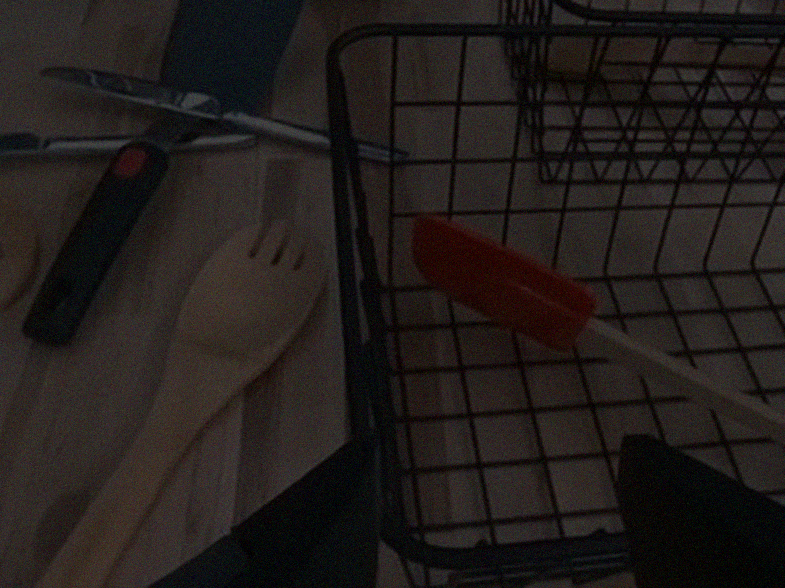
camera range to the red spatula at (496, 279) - 0.311 m
